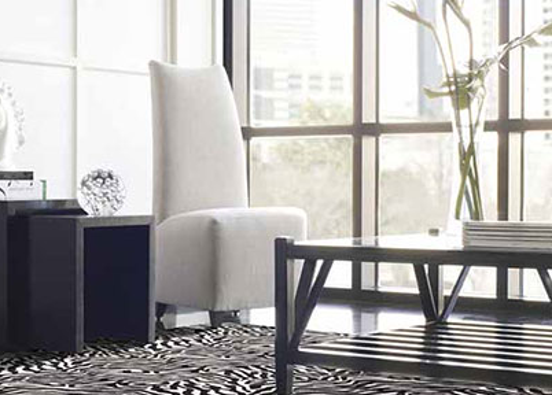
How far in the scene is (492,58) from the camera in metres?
3.72

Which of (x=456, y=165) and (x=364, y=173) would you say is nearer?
(x=456, y=165)

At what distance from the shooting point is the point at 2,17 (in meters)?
5.58

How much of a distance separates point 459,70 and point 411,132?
7.64 ft

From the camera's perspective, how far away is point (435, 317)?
4.34m

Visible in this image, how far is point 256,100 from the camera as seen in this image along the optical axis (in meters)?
6.86

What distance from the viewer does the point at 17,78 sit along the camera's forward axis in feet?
18.4

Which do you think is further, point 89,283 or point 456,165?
point 89,283

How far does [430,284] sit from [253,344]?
27.1 inches

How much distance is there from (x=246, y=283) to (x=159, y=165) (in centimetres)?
69

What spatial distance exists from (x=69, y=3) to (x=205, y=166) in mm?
1269

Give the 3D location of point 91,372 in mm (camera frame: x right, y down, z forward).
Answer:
(-586, 556, 3772)

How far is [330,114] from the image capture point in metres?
6.58

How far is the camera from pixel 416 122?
626 cm

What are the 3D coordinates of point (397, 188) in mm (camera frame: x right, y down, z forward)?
(635, -46, 6331)

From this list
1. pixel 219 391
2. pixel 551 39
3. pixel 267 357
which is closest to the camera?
pixel 219 391

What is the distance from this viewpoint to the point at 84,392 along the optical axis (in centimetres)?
338

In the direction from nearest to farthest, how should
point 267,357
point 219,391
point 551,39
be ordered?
point 219,391 < point 267,357 < point 551,39

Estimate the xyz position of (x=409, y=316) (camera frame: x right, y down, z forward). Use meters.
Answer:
(0.62, 0.55, 5.59)

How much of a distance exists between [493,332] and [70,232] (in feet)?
4.90

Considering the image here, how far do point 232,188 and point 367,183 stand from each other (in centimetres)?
121

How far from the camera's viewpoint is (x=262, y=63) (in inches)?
270

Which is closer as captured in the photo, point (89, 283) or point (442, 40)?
point (89, 283)
